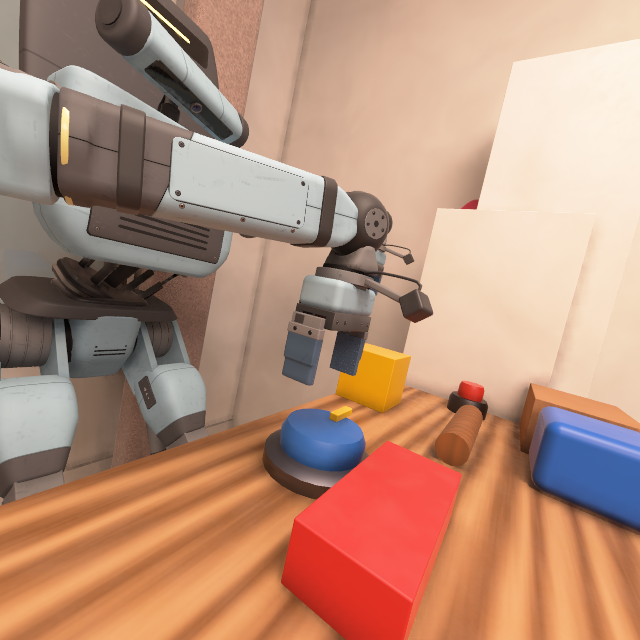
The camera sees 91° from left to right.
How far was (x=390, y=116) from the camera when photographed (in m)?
1.527

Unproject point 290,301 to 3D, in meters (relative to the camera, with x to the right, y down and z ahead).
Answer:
(-0.171, -0.107, 1.812)

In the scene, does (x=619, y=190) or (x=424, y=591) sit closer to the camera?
(x=424, y=591)

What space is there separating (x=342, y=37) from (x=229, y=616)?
2.280 metres

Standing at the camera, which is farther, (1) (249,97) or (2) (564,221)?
(1) (249,97)

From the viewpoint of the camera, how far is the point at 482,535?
374 mm

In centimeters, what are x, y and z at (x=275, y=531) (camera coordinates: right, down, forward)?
(-4.5, 21.3, 31.5)

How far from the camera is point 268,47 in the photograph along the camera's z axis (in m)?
1.642

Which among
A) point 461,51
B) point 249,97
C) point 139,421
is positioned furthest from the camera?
point 249,97

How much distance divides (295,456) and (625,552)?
43.8 centimetres

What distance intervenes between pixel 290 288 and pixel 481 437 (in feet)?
4.307

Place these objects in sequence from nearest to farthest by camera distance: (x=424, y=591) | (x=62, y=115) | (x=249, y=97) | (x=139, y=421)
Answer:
(x=62, y=115), (x=424, y=591), (x=139, y=421), (x=249, y=97)

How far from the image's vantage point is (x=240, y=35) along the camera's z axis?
4.034ft

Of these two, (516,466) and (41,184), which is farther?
(516,466)

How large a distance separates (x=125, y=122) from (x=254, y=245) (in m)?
1.702

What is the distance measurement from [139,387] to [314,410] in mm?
614

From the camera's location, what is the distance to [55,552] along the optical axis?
0.814 ft

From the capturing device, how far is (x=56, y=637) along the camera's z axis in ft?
0.642

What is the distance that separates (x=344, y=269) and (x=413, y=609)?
0.292 m

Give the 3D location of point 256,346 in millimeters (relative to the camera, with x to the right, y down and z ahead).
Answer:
(-394, 164, 1940)

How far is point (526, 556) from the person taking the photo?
35.4 centimetres

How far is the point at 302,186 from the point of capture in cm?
29.1

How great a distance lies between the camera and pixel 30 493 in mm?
556
